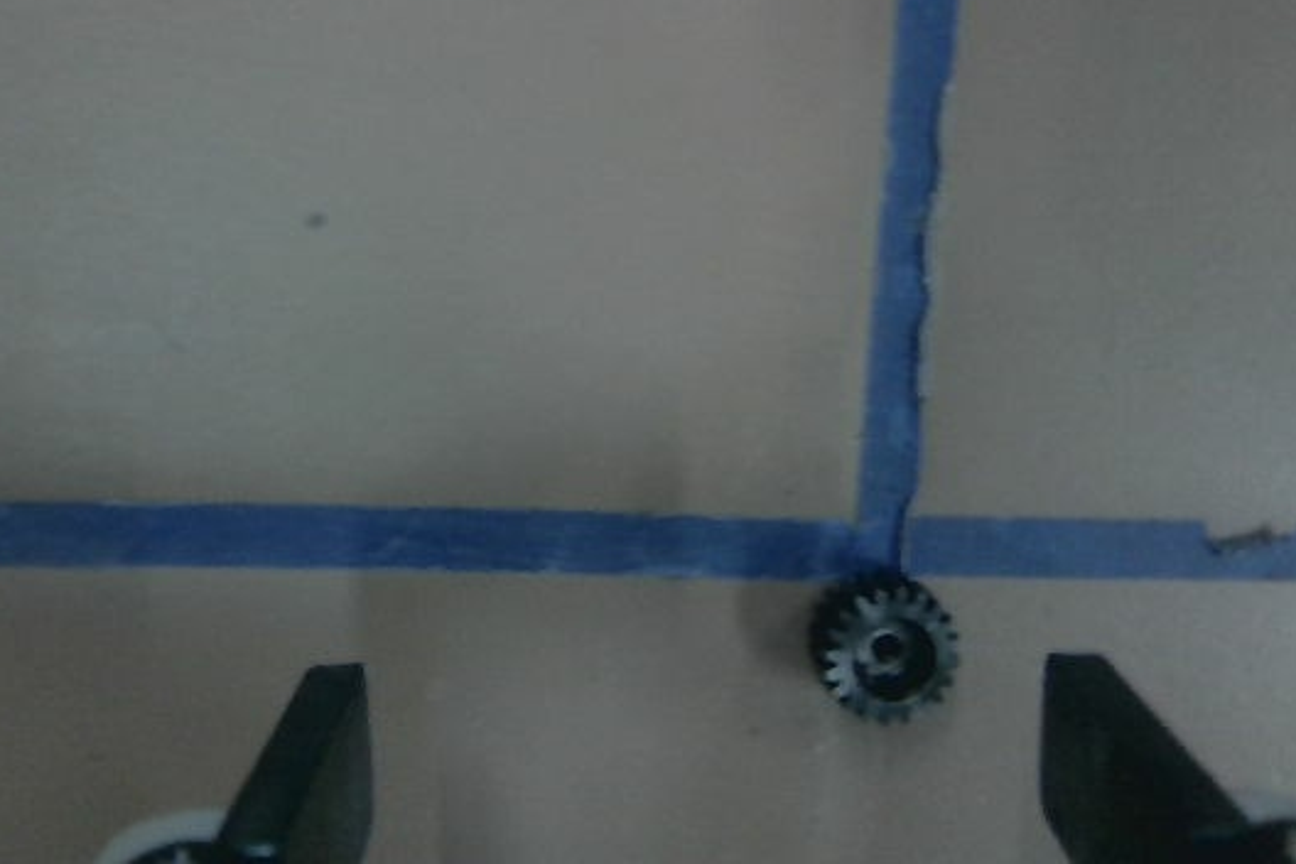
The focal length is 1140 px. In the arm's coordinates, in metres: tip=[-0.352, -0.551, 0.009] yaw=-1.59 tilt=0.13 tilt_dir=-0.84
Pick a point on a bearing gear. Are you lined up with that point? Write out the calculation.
Bearing gear: pixel (884, 641)
Spot straight below the gripper: (676, 636)
Offset right in the image ≈ 0.032 m
Offset up in the image ≈ 0.000 m
Image right, in the arm's axes = (cos(yaw), sin(yaw)) = (cos(-1.59), sin(-1.59)) = (-0.019, -1.000)
Image up, in the arm's axes = (-sin(yaw), cos(yaw)) = (1.000, -0.019)
Move = offset right * image right + offset up * image up = 0.032 * (-0.019, -1.000) + 0.000 * (1.000, -0.019) = (-0.001, -0.032) m
Target = tip + move = (-0.352, -0.551) + (-0.001, -0.032) = (-0.353, -0.583) m
Length of the move = sqrt((-0.001)^2 + (-0.032)^2) = 0.032 m
Lined up (within 0.02 m)? 0.032 >= 0.02, so no
